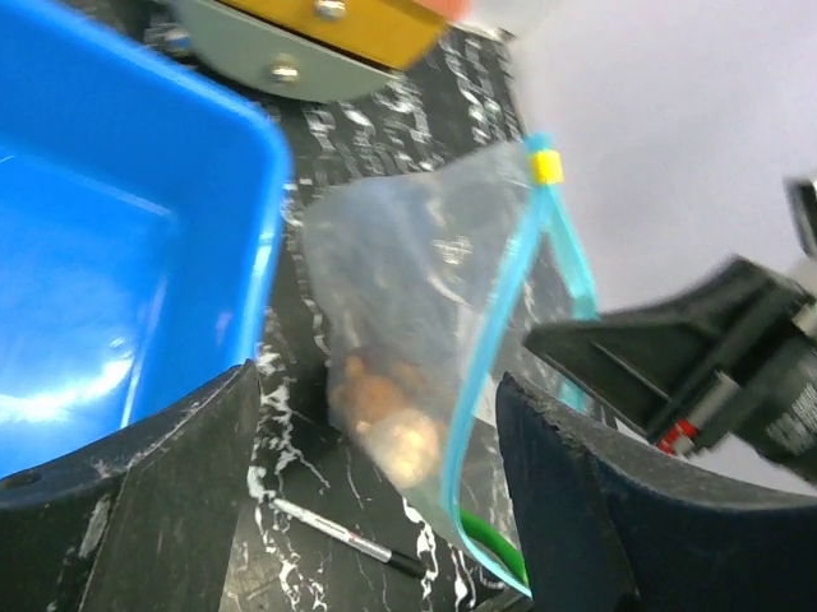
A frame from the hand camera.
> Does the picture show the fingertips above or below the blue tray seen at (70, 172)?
below
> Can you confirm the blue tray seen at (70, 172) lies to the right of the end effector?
no
